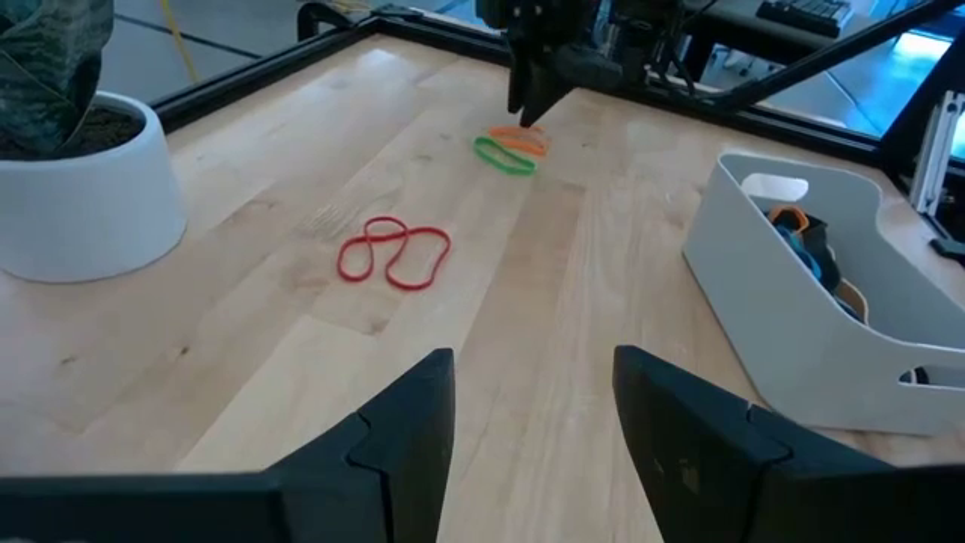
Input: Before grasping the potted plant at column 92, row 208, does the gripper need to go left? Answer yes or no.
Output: yes
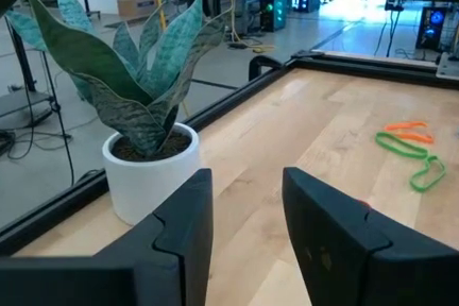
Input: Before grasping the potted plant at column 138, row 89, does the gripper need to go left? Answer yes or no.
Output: yes
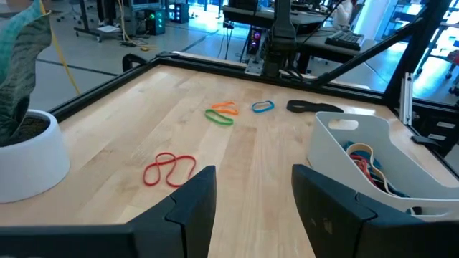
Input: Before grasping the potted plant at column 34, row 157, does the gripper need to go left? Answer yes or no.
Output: yes
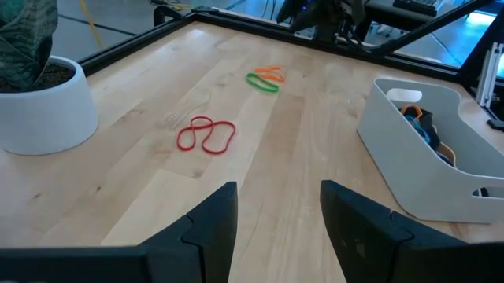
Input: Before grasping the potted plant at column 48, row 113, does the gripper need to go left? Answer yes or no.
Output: yes
